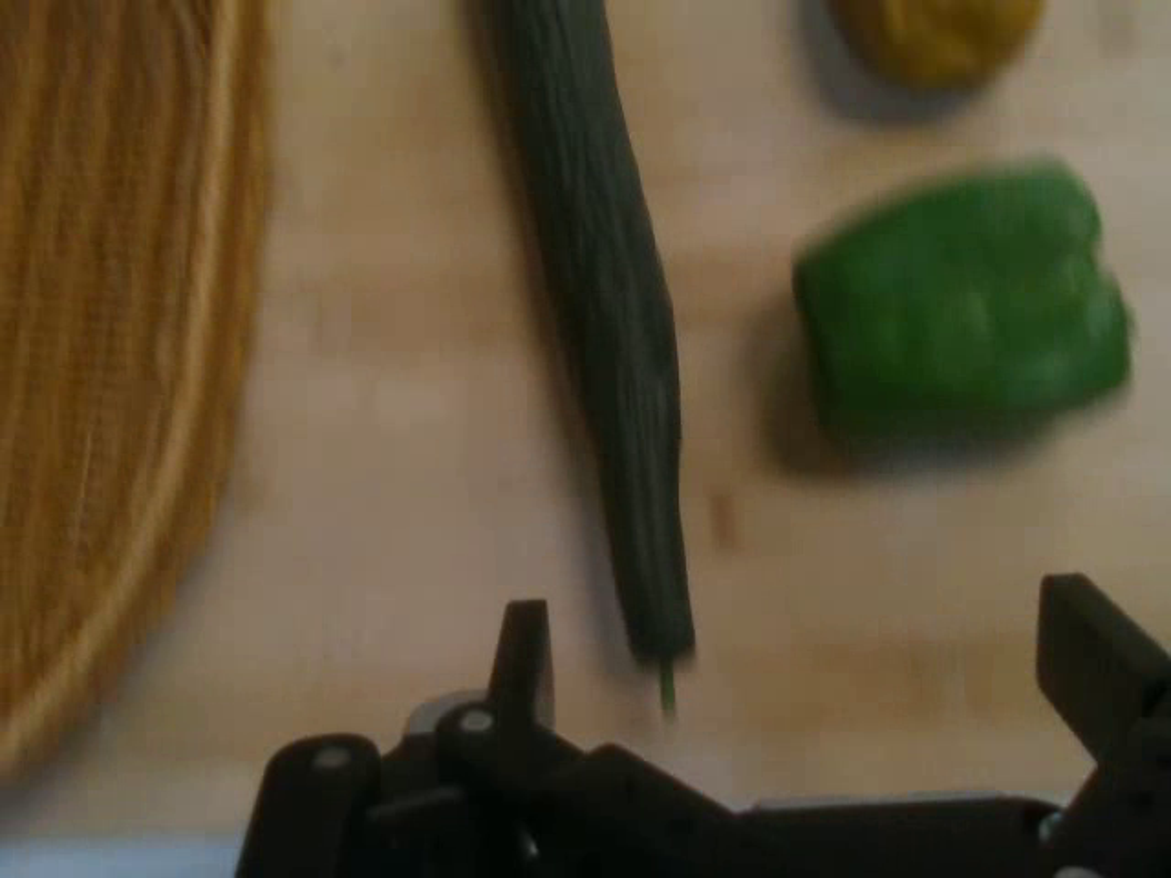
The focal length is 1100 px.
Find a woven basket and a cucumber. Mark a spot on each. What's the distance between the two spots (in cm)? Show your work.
Woven basket: pixel (110, 366), depth ≈ 34.7 cm
Cucumber: pixel (604, 348), depth ≈ 31.9 cm
Difference across the image ≈ 15.3 cm
Depth difference = 34.7 − 31.9 = 2.8 cm
Distance = √(difference across the image² + depth difference²) = √(15.3² + 2.8²) = 15.6 cm
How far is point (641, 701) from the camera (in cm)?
32.6
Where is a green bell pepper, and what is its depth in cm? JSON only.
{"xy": [961, 302], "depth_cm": 28.4}
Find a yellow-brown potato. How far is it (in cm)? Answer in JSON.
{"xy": [937, 33], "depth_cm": 32.3}
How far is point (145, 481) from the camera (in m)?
0.34
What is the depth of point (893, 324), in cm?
28.6
